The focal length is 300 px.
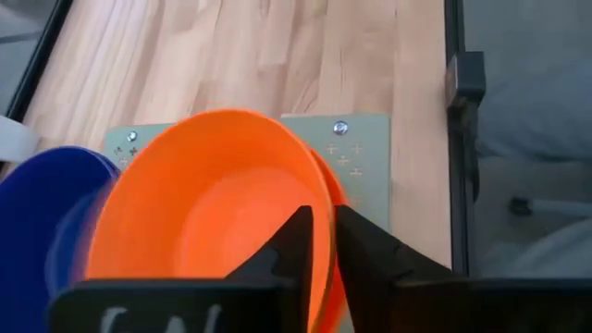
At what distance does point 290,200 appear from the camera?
0.149 m

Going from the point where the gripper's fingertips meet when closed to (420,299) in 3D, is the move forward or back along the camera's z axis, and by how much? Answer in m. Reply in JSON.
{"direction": "back", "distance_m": 0.063}

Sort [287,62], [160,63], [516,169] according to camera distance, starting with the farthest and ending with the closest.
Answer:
[516,169] > [160,63] > [287,62]

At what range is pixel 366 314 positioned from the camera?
7.3cm

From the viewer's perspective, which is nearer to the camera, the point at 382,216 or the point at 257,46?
the point at 382,216

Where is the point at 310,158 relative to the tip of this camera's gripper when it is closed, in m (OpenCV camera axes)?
(-0.006, -0.023, 0.002)

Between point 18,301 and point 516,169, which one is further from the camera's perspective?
point 516,169

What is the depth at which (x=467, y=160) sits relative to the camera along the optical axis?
0.301 m

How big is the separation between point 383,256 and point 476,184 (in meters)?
0.283

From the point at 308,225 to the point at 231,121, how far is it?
0.234 ft

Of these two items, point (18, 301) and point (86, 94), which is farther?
point (86, 94)

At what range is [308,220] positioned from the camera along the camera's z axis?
0.297 feet

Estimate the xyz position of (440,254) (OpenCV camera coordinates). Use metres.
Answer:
(0.137, 0.082, 0.287)

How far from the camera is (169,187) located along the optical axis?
155mm

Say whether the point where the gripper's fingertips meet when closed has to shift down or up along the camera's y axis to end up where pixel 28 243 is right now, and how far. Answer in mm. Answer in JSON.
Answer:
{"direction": "down", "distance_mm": 32}

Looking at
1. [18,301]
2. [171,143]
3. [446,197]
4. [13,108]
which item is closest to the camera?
[171,143]

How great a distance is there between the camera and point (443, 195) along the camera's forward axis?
30.3cm

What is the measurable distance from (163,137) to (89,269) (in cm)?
6.6

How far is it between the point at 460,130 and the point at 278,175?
241 millimetres

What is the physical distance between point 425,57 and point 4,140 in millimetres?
638

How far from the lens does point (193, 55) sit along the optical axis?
1.541 feet

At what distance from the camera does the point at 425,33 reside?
0.367m

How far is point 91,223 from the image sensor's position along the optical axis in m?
0.220

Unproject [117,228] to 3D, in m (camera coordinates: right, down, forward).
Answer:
(-0.085, 0.028, 0.140)

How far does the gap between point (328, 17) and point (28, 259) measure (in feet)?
1.368

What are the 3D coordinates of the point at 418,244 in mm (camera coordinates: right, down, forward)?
(119, 75, 296)

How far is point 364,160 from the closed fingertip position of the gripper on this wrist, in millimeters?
77
